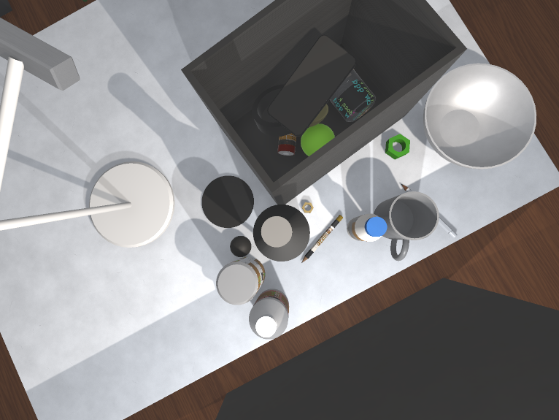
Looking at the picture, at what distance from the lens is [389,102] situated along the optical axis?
391 millimetres

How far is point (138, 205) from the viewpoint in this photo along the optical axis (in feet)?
1.98

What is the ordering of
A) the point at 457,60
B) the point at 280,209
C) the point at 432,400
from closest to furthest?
1. the point at 280,209
2. the point at 457,60
3. the point at 432,400

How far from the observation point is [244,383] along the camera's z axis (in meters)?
1.42

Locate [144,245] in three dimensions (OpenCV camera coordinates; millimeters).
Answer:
(-261, 67, 603)

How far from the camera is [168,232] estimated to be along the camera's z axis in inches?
24.18

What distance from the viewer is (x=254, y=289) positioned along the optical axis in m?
0.48

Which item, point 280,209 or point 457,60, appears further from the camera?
point 457,60

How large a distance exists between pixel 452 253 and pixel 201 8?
1368 mm

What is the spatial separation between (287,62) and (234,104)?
118 millimetres

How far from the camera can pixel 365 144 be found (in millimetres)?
600

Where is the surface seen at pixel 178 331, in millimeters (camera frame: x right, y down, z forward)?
(-193, 233, 598)

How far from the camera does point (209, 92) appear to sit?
0.48 meters

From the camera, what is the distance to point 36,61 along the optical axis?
282 millimetres

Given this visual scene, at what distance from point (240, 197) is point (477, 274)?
1.29m

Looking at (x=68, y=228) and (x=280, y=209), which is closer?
(x=280, y=209)

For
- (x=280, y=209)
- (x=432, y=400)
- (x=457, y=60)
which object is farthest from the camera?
(x=432, y=400)

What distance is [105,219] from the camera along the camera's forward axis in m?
0.60

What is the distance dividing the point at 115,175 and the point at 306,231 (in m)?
0.42

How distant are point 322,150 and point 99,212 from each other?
1.257ft

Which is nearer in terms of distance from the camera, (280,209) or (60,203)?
(280,209)

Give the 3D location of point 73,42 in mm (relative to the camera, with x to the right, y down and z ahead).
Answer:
(-430, -349, 656)
